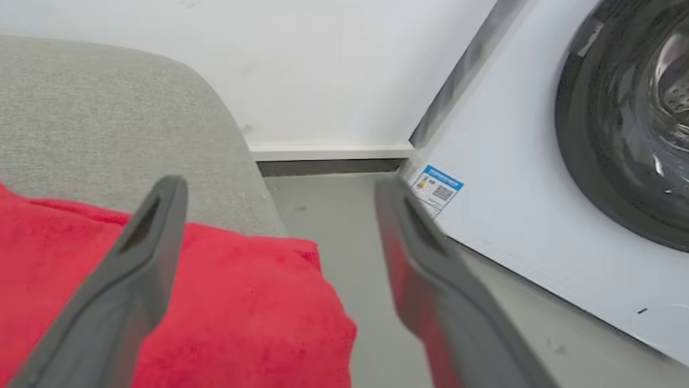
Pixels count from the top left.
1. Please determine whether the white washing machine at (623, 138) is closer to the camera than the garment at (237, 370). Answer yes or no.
No.
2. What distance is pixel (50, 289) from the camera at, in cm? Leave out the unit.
19.0
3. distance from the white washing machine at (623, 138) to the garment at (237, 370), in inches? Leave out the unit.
26.1
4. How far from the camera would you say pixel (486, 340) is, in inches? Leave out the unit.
2.8
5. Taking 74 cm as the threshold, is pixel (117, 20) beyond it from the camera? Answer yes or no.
No.
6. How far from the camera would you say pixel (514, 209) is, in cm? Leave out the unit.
85.5
